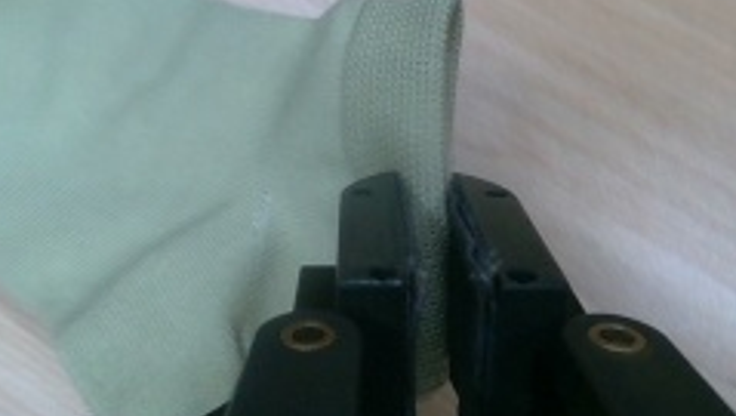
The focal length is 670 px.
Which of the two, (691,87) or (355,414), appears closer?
(355,414)

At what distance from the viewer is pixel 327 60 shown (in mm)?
132

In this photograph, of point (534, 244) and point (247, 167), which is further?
point (247, 167)

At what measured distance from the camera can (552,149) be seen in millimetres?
156

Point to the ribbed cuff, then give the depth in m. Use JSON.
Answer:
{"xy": [404, 78], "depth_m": 0.111}

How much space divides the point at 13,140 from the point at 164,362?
0.209 feet

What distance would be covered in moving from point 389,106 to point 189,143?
53 millimetres

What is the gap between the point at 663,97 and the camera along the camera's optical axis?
0.16 m

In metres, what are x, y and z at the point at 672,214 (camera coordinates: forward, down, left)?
(0.153, 0.001, -0.069)

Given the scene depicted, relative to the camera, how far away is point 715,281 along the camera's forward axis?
0.15m

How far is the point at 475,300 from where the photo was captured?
81 mm

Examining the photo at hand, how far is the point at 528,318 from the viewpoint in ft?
0.25

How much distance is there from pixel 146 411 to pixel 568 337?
0.08 meters

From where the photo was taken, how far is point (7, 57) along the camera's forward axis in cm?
15.3

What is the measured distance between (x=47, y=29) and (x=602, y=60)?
0.435 feet

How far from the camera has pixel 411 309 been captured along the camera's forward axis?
3.14 inches

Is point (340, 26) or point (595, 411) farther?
point (340, 26)

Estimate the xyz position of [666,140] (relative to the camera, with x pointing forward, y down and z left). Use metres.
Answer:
(0.157, -0.016, -0.070)
